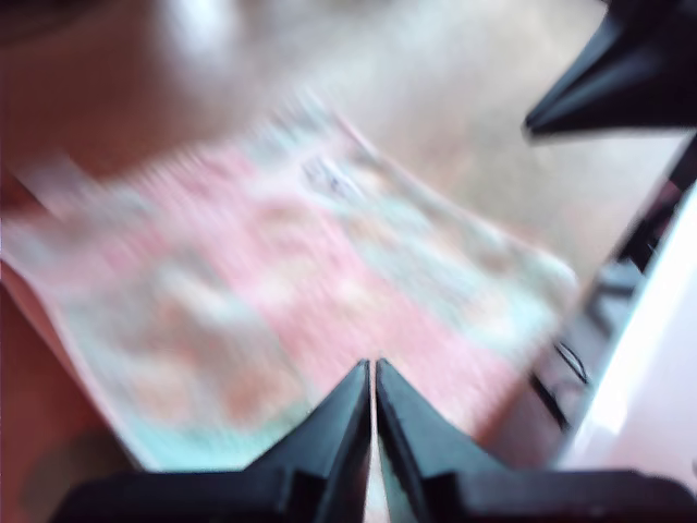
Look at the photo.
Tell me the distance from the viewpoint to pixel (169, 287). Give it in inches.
About 10.2 inches.
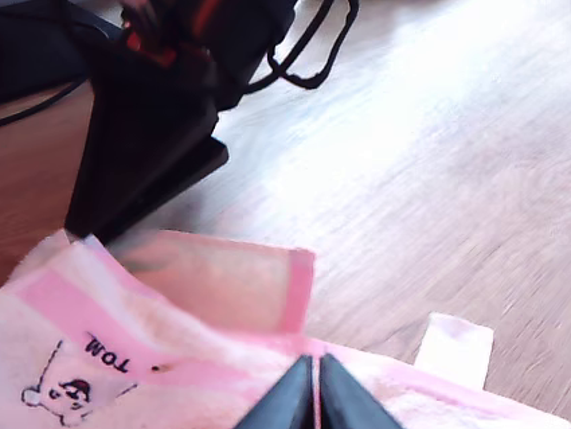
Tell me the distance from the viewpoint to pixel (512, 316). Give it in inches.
About 11.4 inches.
